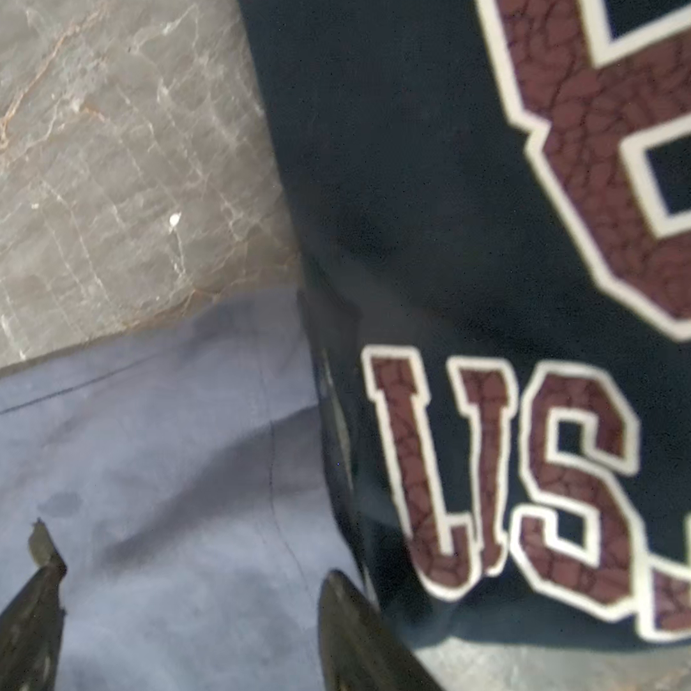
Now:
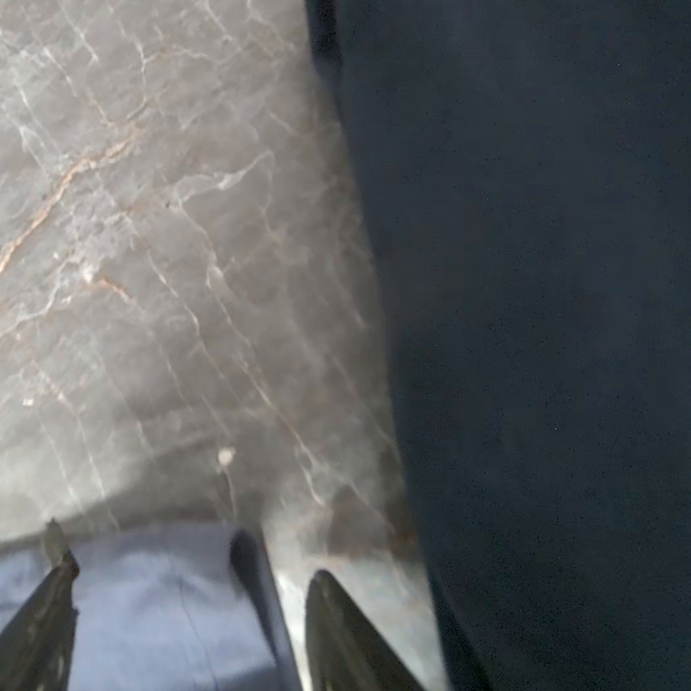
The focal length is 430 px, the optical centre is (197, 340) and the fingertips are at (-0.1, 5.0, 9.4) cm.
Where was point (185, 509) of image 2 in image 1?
[148, 263]
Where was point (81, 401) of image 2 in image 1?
[73, 198]
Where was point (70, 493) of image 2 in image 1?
[66, 268]
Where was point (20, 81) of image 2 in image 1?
out of view
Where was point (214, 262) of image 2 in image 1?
[162, 84]
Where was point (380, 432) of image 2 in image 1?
[275, 183]
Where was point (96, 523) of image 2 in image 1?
[85, 287]
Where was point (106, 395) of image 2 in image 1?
[90, 191]
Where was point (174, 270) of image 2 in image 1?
[135, 94]
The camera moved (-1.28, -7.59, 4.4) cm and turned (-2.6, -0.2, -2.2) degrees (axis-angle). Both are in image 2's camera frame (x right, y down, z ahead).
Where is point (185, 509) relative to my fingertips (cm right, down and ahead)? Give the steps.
Match in image 1: (148, 263)
Lens distortion: small
With the camera's turn undone = (148, 263) rotated by (2.6, 0.2, 2.2) degrees = (152, 241)
Parallax in y = 241 - 509 = -268 px
Pixels from centre = 241 - 340 = -99 px
Depth = (focal length * move down - pixels from centre * move ahead) / parallax = (430 * (-7.59) - (-99) * 4.4) / (-268) = (-3263.7 - (-435.6)) / (-268) = -2828.1 / (-268) = 10.6 cm
Right of the camera ~ -0.3 cm
Down from the camera ~ 3.9 cm
Offset = (right, down, depth) - fingertips = (-0.3, 3.9, 10.6) - (-0.1, 5.0, 9.4) = (-0.2, -1.1, 1.2) cm
Between the fingers? maybe
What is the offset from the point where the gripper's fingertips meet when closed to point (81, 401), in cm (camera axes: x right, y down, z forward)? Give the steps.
Match in image 1: (73, 198)
Lens distortion: small
With the camera's turn undone = (73, 198) rotated by (2.6, 0.2, 2.2) degrees = (79, 171)
Parallax in y = 171 - 401 = -230 px
Pixels from centre = 171 - 340 = -169 px
Depth = (focal length * move down - pixels from centre * move ahead) / parallax = (430 * (-7.59) - (-169) * 4.4) / (-230) = (-3263.7 - (-743.6)) / (-230) = -2520.1 / (-230) = 11.0 cm
Right of the camera ~ -2.9 cm
Down from the camera ~ 1.4 cm
Offset = (right, down, depth) - fingertips = (-2.9, 1.4, 11.0) - (-0.1, 5.0, 9.4) = (-2.8, -3.6, 1.6) cm
Between the fingers? no
